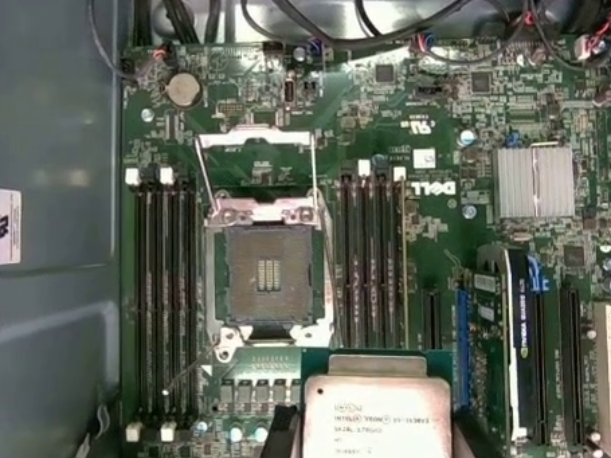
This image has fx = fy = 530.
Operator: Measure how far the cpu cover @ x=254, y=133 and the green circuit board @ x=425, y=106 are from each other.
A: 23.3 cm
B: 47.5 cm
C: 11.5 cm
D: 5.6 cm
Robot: C
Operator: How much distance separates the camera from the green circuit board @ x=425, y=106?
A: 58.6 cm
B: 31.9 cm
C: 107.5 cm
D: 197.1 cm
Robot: B
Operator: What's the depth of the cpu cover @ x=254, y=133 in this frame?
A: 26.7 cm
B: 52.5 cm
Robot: A
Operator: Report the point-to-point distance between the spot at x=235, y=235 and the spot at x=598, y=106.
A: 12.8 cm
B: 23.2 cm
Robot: B
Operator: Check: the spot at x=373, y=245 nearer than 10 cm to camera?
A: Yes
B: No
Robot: B
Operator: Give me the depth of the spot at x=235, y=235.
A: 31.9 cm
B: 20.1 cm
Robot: A
